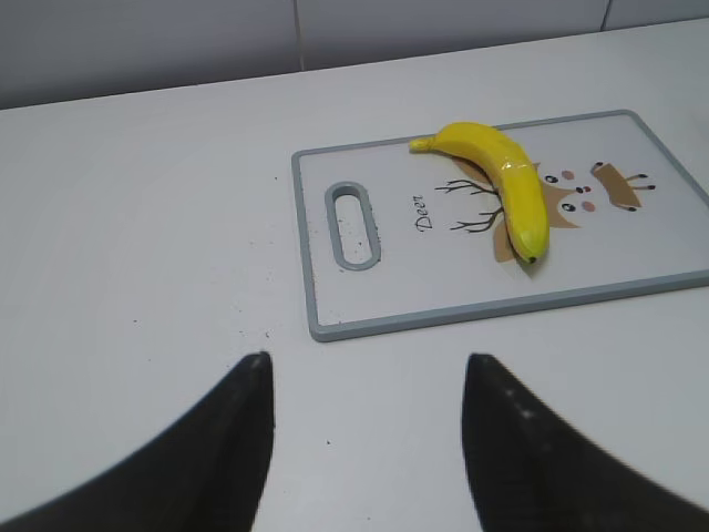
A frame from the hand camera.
Could you tell me how far apart the board @ <443, 311> and point <339, 430> really are?
Answer:
I get 119 mm.
Point <401, 405> vs point <255, 400>, which is nearer the lens?
Answer:
Point <255, 400> is closer to the camera.
Point <141, 371> or point <125, 493>, farther from camera?
Answer:
The farther one is point <141, 371>.
Depth of the board @ <443, 311> from the viewer?
Answer:
It's about 418 mm away.
Point <401, 405> is how far from point <141, 371>?
Answer:
Close to 191 mm.
quick check: point <584, 329> or point <54, 511> closer to cam?
Answer:
Pretty sure it's point <54, 511>.
Find the distance between point <339, 430> and the camera.
Answer:
367 mm, roughly.
